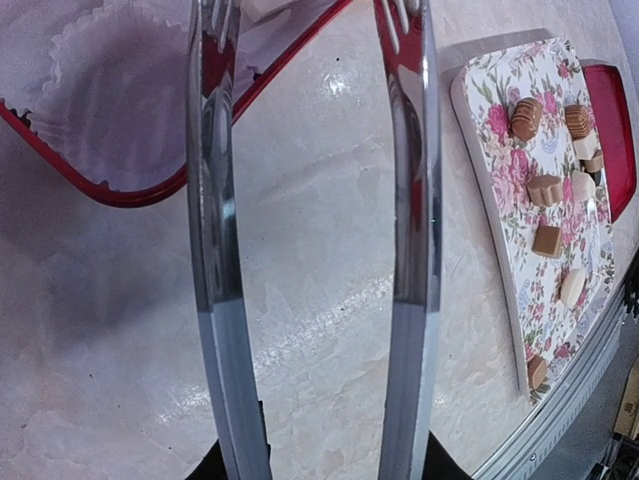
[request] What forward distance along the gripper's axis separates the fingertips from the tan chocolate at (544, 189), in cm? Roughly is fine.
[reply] 15 cm.
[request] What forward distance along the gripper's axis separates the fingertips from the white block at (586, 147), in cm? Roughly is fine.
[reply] 20 cm.
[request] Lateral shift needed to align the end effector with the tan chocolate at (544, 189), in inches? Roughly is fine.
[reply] Best guess: 6 in to the right.
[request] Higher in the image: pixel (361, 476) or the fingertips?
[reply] The fingertips are higher in the image.
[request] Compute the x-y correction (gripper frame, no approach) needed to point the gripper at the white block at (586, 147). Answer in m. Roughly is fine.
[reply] You'd move 0.25 m to the right and 0.05 m up.
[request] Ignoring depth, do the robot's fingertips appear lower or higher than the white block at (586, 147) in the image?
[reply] The robot's fingertips are lower in the image.
